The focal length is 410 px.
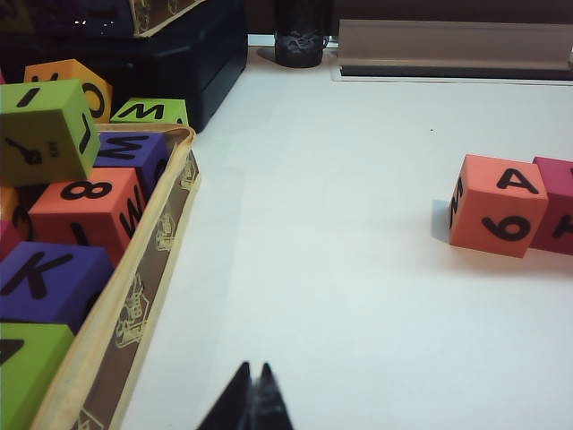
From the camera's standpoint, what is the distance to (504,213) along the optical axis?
279 millimetres

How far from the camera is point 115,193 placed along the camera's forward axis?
26.4 centimetres

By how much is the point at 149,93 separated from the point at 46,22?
0.127m

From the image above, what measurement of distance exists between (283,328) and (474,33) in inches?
23.66

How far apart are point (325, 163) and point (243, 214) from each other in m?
0.109

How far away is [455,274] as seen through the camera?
0.282m

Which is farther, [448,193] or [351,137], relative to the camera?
[351,137]

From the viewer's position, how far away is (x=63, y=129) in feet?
0.830

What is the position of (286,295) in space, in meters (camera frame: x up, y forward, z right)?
(-0.052, 0.266, -0.005)

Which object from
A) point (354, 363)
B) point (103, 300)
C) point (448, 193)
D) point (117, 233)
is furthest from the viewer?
point (448, 193)

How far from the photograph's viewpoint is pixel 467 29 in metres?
0.634

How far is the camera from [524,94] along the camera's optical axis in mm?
542

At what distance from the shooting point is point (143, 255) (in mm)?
231

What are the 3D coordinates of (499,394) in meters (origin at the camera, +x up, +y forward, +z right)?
(-0.093, 0.214, 0.107)

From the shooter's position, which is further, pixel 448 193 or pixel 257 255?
pixel 448 193

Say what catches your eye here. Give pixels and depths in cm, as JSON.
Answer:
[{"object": "orange block", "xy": [497, 203], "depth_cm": 27.6}, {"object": "patterned box", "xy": [148, 259], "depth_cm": 24.6}]

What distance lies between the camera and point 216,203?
344 millimetres

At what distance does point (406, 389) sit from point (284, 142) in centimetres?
28.3
